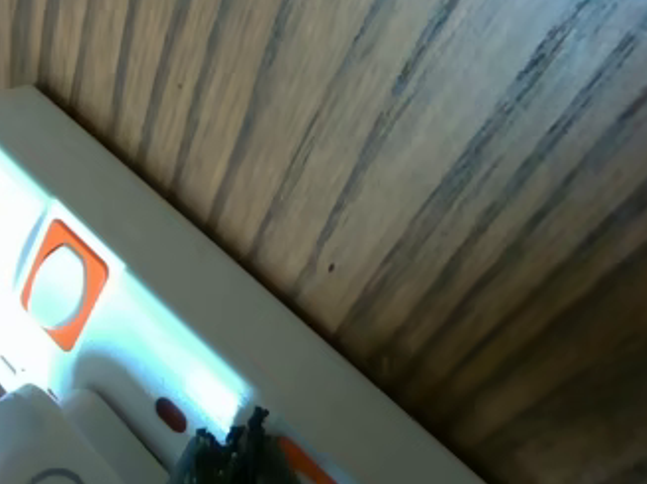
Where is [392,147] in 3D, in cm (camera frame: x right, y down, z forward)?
(0.9, -1.3, 9.2)

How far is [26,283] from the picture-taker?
0.117 m

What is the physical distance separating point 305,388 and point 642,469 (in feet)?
0.155

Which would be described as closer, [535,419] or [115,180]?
[535,419]

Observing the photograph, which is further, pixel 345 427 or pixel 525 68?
pixel 345 427

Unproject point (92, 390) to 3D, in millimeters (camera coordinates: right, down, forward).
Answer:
(-42, 27, 111)

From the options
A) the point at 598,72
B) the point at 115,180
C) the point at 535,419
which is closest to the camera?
the point at 598,72

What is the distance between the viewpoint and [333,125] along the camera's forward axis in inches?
3.78

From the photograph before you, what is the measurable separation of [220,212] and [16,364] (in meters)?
0.061

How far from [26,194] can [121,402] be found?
1.63 inches

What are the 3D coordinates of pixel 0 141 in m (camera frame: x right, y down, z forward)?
(-0.061, -0.019, 0.115)

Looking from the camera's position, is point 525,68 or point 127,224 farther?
point 127,224

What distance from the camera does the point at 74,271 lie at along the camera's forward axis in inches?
4.32

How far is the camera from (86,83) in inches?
4.90

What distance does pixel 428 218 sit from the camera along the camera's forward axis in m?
0.093

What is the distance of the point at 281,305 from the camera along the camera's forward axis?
0.373ft

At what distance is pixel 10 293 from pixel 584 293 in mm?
101

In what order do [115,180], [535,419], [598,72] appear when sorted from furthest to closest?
[115,180]
[535,419]
[598,72]

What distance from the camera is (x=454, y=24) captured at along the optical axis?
0.262ft

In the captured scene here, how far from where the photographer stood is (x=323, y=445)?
0.321ft

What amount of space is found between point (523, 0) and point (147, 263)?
70 millimetres

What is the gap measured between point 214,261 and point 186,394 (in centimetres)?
2.4

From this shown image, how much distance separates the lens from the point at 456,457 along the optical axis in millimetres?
108
